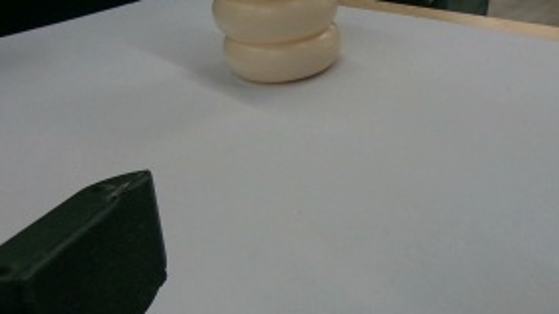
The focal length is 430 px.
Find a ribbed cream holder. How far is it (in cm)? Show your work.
Position in the image: (275, 0)
Endpoints: (216, 19), (332, 19)
Size in pixels = 332 − 216 = 116 px
Actual size ≈ 9.0 cm
Depth = focal length × actual size ÷ size in pixels = 430 × 9.0 ÷ 116 = 33.4 cm
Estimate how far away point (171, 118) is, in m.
0.317
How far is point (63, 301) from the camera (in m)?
0.060
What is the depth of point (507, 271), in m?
0.179
